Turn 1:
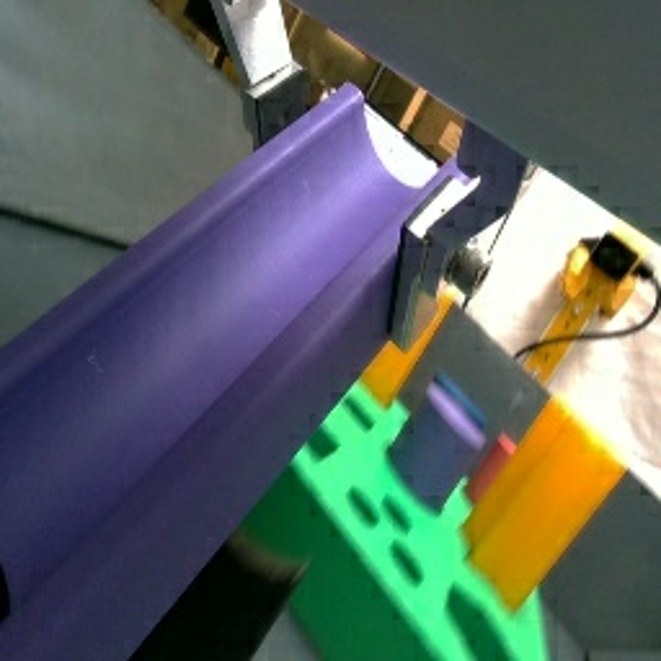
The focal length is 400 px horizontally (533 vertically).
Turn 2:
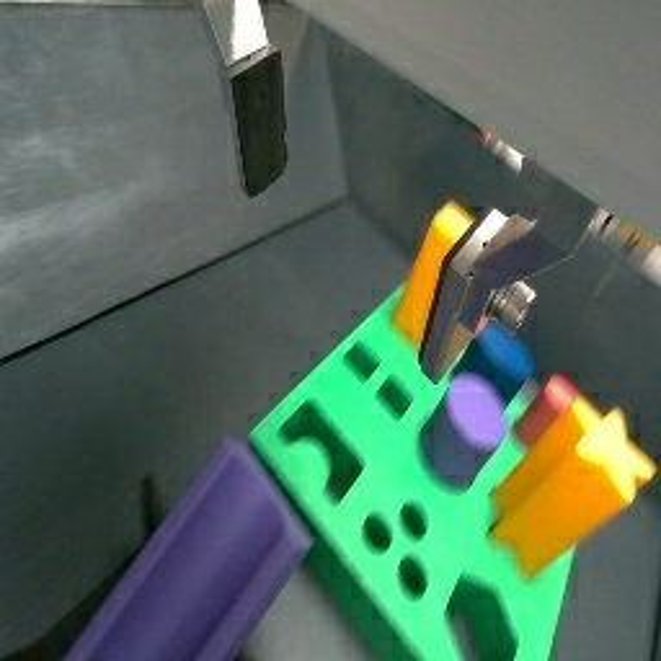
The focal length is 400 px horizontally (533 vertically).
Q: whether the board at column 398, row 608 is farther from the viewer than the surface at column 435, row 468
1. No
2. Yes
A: 1.
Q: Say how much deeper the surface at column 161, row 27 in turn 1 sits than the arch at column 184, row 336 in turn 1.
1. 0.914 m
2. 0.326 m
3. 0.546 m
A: 2.
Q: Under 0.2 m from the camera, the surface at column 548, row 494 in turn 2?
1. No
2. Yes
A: 1.
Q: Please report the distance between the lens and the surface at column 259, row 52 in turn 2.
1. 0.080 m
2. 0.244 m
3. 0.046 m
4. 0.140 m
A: 4.
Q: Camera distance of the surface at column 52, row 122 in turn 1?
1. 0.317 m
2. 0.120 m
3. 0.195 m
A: 1.
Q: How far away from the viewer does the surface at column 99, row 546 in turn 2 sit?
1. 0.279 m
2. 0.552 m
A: 1.
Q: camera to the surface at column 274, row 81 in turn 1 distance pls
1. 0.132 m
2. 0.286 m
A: 1.
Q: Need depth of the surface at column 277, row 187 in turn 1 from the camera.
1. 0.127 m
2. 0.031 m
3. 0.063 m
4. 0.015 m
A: 1.
